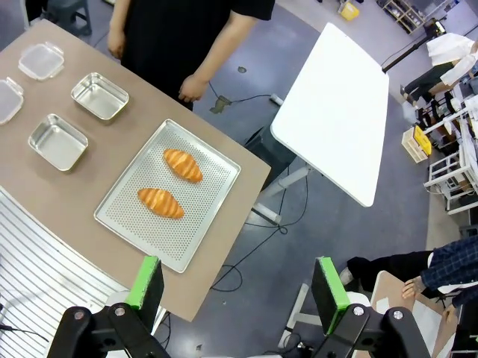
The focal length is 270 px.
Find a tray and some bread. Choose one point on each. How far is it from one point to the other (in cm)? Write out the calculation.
Tray: at (173, 240), depth ≈ 76.6 cm
Bread: at (160, 201), depth ≈ 74.1 cm
Offset in the image plane ≈ 12.0 cm
Depth offset = 76.6 − 74.1 = 2.5 cm
Total distance = √(offset in the image plane² + depth offset²) = √(12.0² + 2.5²) = 12.3 cm
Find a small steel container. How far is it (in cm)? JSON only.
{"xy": [97, 93], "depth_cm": 80.0}
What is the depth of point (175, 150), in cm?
81.6
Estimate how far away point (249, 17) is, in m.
0.74
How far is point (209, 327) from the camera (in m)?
1.51
